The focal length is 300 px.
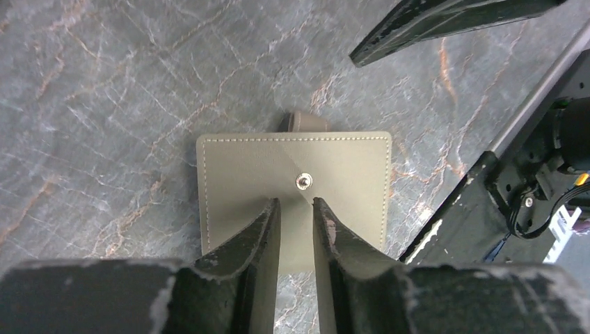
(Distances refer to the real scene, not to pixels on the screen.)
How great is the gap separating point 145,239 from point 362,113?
0.481 feet

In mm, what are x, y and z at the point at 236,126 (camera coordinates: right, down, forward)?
(-35, -23, 168)

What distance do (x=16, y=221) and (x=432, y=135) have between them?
245 millimetres

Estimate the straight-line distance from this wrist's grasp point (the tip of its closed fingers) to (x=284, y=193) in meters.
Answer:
0.01

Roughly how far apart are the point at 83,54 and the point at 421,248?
0.23m

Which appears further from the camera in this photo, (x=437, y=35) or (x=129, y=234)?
(x=129, y=234)

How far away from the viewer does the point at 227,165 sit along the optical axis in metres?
0.15

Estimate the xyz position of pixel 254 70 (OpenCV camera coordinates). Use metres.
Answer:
(-0.026, -0.056, 0.172)

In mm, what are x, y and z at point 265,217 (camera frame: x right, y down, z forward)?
(-13, 19, 115)

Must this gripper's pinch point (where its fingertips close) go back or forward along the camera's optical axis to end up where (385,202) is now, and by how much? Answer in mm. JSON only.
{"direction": "forward", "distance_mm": 24}

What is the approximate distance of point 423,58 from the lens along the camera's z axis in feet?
0.72

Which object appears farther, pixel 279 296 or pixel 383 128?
pixel 383 128

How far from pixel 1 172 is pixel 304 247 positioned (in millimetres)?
142

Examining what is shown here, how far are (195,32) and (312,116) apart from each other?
0.08m

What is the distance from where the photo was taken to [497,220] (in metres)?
0.24

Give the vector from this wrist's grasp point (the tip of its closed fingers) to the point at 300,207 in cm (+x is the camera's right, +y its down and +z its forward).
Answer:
(0.3, 0.2, 1.0)

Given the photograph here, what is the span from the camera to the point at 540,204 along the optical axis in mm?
251

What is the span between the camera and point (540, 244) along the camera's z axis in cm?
26.1

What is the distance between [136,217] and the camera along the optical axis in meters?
0.15

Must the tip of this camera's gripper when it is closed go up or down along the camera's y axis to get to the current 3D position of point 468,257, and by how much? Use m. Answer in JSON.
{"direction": "down", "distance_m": 0.052}

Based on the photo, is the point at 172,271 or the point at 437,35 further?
the point at 437,35

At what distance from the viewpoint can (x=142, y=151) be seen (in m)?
0.15

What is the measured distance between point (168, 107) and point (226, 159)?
0.142 ft

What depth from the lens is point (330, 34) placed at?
0.625 ft

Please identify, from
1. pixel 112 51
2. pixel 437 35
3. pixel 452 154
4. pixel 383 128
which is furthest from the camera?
pixel 452 154

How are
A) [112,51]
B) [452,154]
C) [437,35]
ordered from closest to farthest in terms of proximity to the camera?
[437,35] → [112,51] → [452,154]

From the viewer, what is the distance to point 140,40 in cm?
15.0
